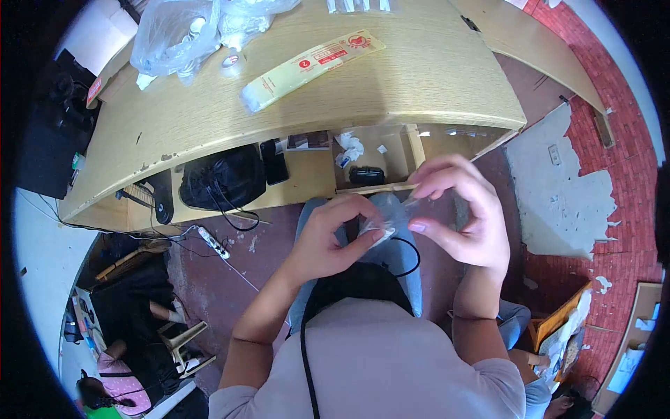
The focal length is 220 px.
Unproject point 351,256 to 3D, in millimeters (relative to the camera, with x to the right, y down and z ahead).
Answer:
(8, 47, 242)

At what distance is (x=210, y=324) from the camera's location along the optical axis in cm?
112.4

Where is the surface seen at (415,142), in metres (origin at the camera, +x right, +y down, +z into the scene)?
(0.260, -0.264, 0.729)

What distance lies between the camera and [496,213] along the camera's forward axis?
16.0cm

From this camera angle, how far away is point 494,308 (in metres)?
0.265

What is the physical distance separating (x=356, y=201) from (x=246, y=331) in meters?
0.274

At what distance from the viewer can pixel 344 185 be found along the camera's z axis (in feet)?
2.344

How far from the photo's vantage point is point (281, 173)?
0.710 m

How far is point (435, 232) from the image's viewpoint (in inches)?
7.17

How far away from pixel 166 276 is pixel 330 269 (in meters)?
1.693

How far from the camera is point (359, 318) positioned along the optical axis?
32.2cm

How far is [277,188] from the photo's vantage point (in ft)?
2.320

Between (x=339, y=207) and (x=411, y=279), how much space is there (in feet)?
1.261

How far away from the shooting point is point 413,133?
2.427 ft

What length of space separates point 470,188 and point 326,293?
33.3 cm

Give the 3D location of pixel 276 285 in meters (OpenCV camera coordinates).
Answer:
(-0.092, 0.096, 0.267)
